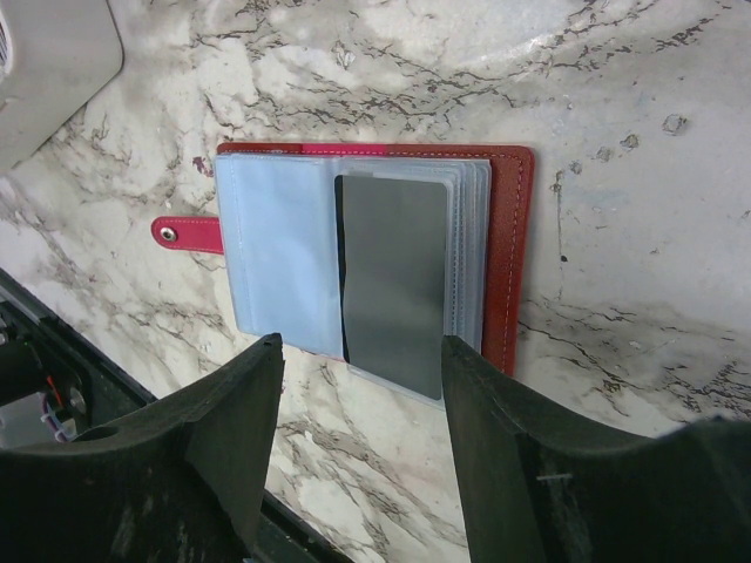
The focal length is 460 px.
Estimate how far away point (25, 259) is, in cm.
46.7
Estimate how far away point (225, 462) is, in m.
0.093
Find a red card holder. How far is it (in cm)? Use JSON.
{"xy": [512, 163], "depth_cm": 15.3}
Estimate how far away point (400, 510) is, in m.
0.243
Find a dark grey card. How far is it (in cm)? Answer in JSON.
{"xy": [392, 219], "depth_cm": 17.3}
